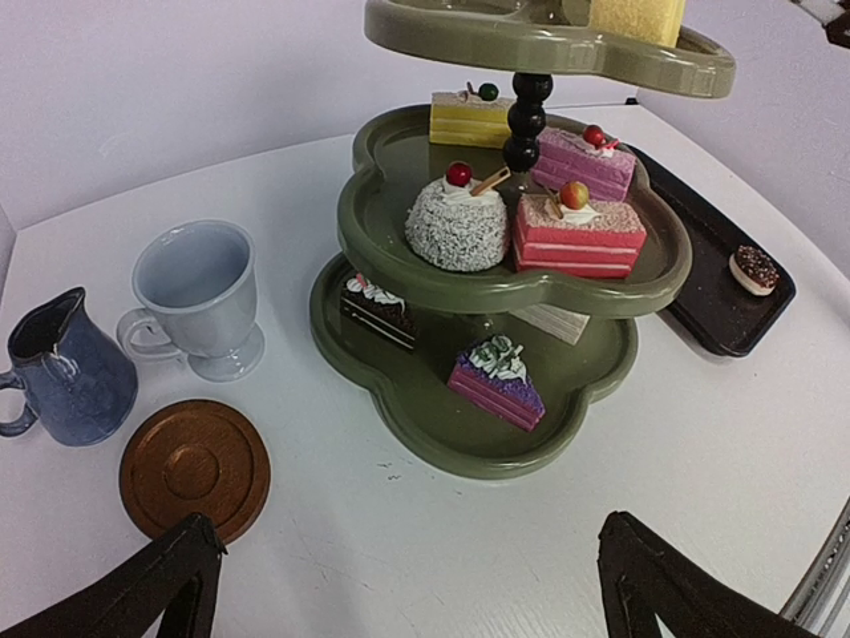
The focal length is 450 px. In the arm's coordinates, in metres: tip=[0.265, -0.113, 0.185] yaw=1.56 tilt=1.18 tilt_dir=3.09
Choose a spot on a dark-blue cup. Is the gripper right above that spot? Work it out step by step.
Dark-blue cup: pixel (60, 372)
Spot straight below the gripper: (383, 605)
Offset right in the picture ≈ -0.224 m
Offset up in the picture ≈ 0.105 m
Picture right, in the arm's axes = (cos(yaw), sin(yaw)) = (cos(1.56), sin(1.56)) = (0.011, 1.000)
Picture up, in the arm's axes = (-sin(yaw), cos(yaw)) = (-1.000, 0.011)
Move = offset right × picture right + offset up × picture up = -0.224 × (0.011, 1.000) + 0.105 × (-1.000, 0.011) = (-0.107, -0.223) m
New position = tip + move = (0.265, -0.113) + (-0.107, -0.223) = (0.158, -0.336) m
Distance to move = √((-0.107)² + (-0.223)²) = 0.247 m
Lined up (within 0.02 m)? 0.247 ≥ 0.02, so no
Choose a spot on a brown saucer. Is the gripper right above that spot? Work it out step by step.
Brown saucer: pixel (195, 468)
Spot straight below the gripper: (383, 605)
Offset right in the picture ≈ -0.131 m
Offset up in the picture ≈ 0.078 m
Picture right, in the arm's axes = (cos(yaw), sin(yaw)) = (cos(1.56), sin(1.56)) = (0.011, 1.000)
Picture up, in the arm's axes = (-sin(yaw), cos(yaw)) = (-1.000, 0.011)
Move = offset right × picture right + offset up × picture up = -0.131 × (0.011, 1.000) + 0.078 × (-1.000, 0.011) = (-0.079, -0.130) m
New position = tip + move = (0.265, -0.113) + (-0.079, -0.130) = (0.186, -0.243) m
Distance to move = √((-0.079)² + (-0.130)²) = 0.152 m
Lined up (within 0.02 m)? 0.152 ≥ 0.02, so no
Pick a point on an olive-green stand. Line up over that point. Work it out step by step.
Olive-green stand: pixel (438, 452)
Spot straight below the gripper: (383, 605)
Offset right in the picture ≈ 0.034 m
Offset up in the picture ≈ 0.101 m
Picture right, in the arm's axes = (cos(yaw), sin(yaw)) = (cos(1.56), sin(1.56)) = (0.011, 1.000)
Picture up, in the arm's axes = (-sin(yaw), cos(yaw)) = (-1.000, 0.011)
Move = offset right × picture right + offset up × picture up = 0.034 × (0.011, 1.000) + 0.101 × (-1.000, 0.011) = (-0.101, 0.035) m
New position = tip + move = (0.265, -0.113) + (-0.101, 0.035) = (0.164, -0.078) m
Distance to move = √((-0.101)² + 0.035²) = 0.107 m
Lined up before moving (within 0.02 m)? 0.107 ≥ 0.02, so no
